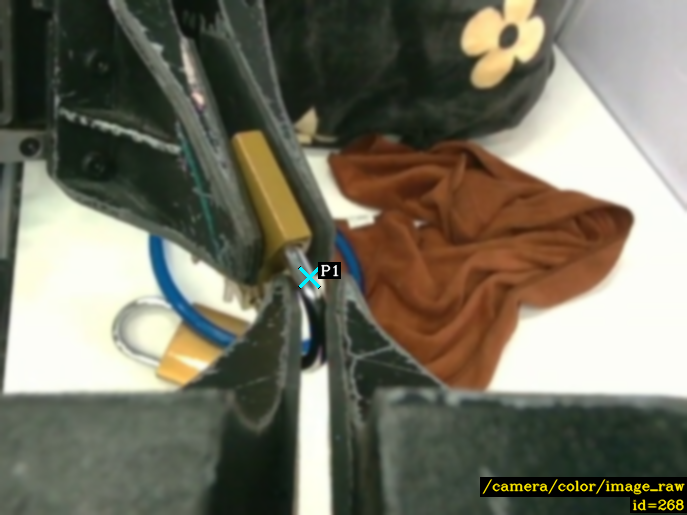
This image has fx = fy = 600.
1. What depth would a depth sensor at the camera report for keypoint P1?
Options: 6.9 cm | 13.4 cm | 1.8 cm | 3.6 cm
13.4 cm
